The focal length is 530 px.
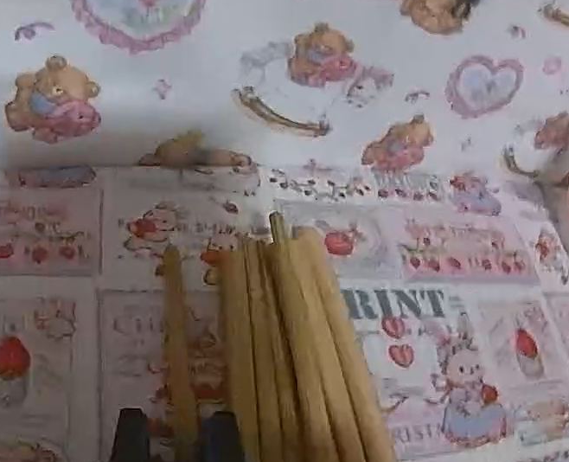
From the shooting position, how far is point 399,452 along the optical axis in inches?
5.61

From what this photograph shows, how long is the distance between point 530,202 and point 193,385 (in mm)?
194

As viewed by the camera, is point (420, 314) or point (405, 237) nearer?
point (420, 314)

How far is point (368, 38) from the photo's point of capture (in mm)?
165

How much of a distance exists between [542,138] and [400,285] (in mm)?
117

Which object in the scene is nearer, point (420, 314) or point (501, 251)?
point (420, 314)

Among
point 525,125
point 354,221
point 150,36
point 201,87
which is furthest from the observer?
point 525,125

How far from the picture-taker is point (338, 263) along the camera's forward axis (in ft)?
0.593

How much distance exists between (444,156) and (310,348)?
0.395ft

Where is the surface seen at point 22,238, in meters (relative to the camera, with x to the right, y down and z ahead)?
(-0.080, 0.001, 0.149)

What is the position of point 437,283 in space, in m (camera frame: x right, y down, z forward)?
(0.057, 0.018, 0.191)

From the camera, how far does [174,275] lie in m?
0.158

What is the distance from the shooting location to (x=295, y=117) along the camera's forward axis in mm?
186

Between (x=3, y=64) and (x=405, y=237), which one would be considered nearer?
(x=3, y=64)

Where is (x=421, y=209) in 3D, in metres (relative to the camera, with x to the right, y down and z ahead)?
(0.057, -0.009, 0.214)

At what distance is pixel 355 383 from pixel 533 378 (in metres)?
0.081

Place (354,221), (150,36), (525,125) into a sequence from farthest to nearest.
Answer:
(525,125)
(354,221)
(150,36)

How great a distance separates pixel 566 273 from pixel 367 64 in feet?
0.442

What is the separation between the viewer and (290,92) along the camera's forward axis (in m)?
0.176

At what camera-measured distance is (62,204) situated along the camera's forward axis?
0.162 metres

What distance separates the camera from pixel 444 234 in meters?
0.209

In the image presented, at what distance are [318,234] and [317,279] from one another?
0.022 m

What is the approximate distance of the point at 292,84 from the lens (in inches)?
6.82
